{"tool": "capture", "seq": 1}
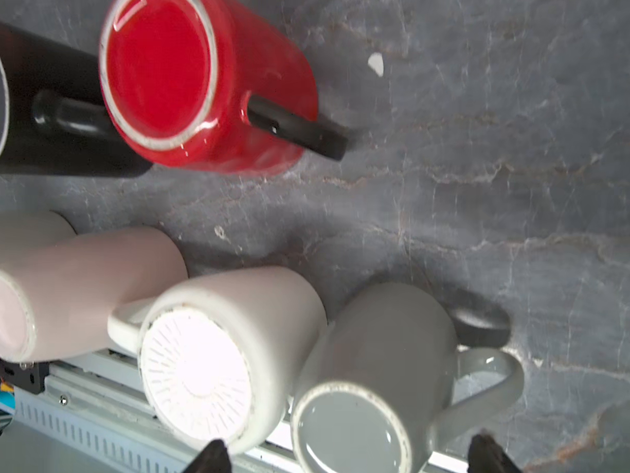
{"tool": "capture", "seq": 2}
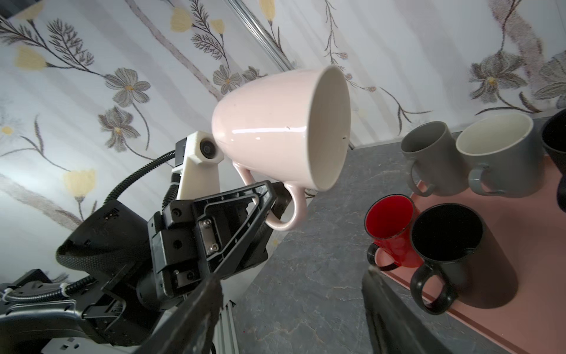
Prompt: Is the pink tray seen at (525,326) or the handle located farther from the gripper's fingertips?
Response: The pink tray.

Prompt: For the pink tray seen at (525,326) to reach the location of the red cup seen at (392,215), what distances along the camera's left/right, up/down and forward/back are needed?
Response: Left 6.2 cm, up 7.8 cm, forward 16.2 cm.

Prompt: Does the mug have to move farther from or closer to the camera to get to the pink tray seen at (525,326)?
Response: Farther.

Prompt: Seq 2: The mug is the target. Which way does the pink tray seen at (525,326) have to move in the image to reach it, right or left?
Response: Left.

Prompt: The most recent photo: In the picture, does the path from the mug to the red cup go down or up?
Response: Down.

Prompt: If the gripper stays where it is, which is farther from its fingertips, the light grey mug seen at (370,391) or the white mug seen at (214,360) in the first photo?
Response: The white mug.

